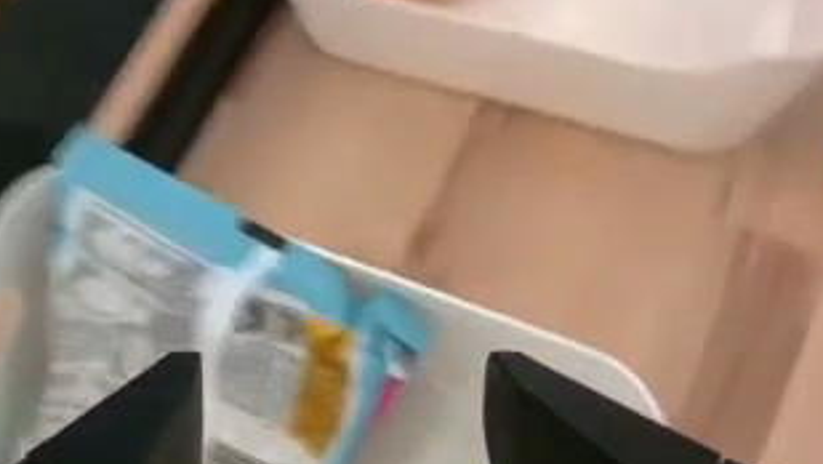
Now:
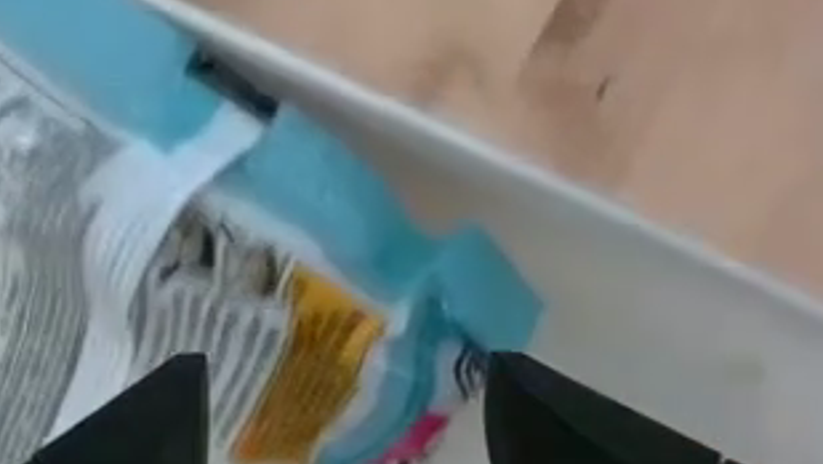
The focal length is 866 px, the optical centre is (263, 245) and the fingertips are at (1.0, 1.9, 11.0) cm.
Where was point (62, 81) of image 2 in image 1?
[176, 239]
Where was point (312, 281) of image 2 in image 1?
[314, 325]
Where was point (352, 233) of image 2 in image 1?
[332, 298]
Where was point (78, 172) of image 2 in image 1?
[186, 283]
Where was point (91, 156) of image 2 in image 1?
[193, 274]
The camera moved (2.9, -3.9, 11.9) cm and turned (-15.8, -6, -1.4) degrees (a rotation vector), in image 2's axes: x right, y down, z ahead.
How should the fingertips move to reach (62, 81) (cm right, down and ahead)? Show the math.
In image 1: (176, 239)
Lens distortion: small
Corrected for the turn = (176, 239) rotated by (15.8, 6, 1.4) degrees = (269, -7)
Parallax in x = 269 - 62 = 207 px
Pixels from centre = 269 - 263 = 6 px
Depth = (focal length · move right - pixels from centre · move ahead) / parallax = (866 · 2.9 - 6 · 11.9) / 207 = (2511.4 - 71.4) / 207 = 2440 / 207 = 11.8 cm
Right of the camera = (x - centre x) · depth / focal length = (62 - 263) · 11.8 / 866 = -2.7 cm
Down from the camera = (y - centre y) · depth / focal length = (81 - 245) · 11.8 / 866 = -2.2 cm
From the fingertips = (right, down, depth) - fingertips = (-2.7, -2.2, 11.8) - (1.0, 1.9, 11.0) = (-3.7, -4.1, 0.8) cm
Between the fingers? no
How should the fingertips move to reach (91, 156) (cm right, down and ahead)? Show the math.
In image 1: (193, 274)
Lens distortion: small
Corrected for the turn = (193, 274) rotated by (15.8, 6, 1.4) degrees = (286, 30)
Parallax in x = 286 - 91 = 195 px
Pixels from centre = 286 - 263 = 23 px
Depth = (focal length · move right - pixels from centre · move ahead) / parallax = (866 · 2.9 - 23 · 11.9) / 195 = (2511.4 - 273.7) / 195 = 2237.7 / 195 = 11.5 cm
Right of the camera = (x - centre x) · depth / focal length = (91 - 263) · 11.5 / 866 = -2.3 cm
Down from the camera = (y - centre y) · depth / focal length = (156 - 245) · 11.5 / 866 = -1.2 cm
From the fingertips = (right, down, depth) - fingertips = (-2.3, -1.2, 11.5) - (1.0, 1.9, 11.0) = (-3.3, -3.1, 0.5) cm
Between the fingers? no
